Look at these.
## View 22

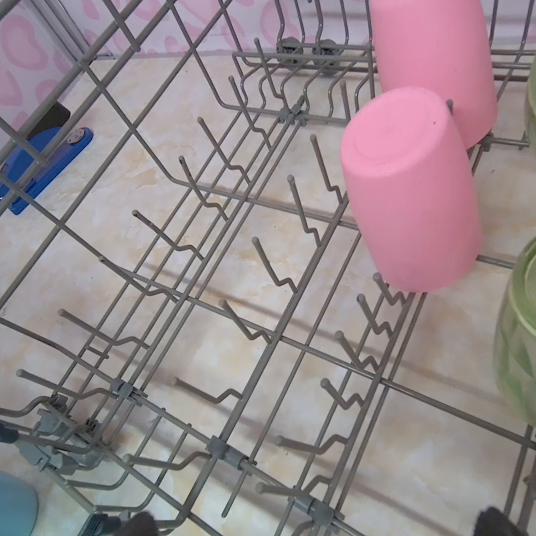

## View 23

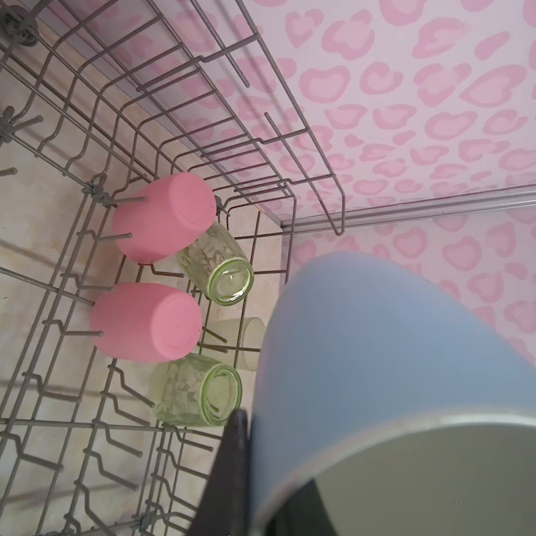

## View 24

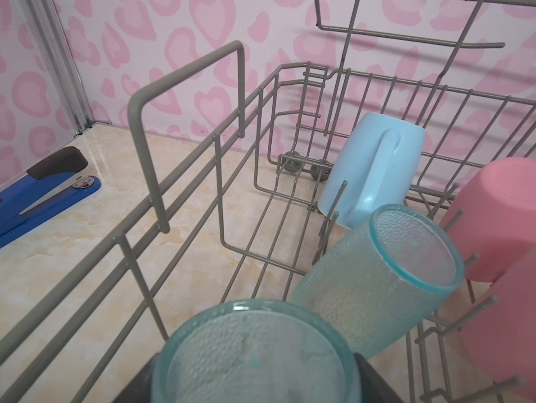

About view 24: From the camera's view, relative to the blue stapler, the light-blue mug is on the right.
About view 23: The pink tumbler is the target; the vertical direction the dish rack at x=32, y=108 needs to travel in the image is down.
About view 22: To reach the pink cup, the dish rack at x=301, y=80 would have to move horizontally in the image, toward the right.
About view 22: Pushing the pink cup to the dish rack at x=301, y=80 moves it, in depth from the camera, farther
